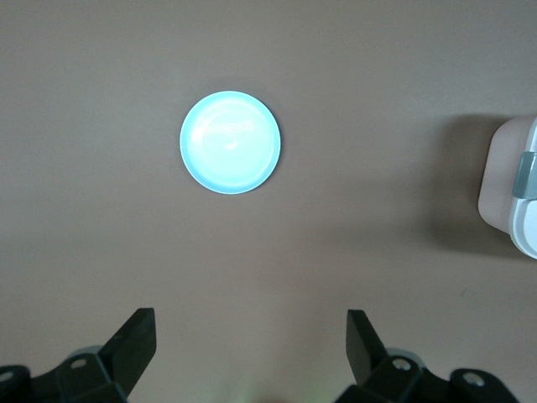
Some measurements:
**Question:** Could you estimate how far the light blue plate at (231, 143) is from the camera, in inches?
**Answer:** That's 23.7 inches.

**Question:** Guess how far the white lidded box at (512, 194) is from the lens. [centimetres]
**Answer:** About 46.3 centimetres.

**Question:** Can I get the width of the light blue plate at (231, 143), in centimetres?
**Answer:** Around 18.7 centimetres across.

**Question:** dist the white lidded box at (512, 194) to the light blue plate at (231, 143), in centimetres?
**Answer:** It's about 45.4 centimetres.

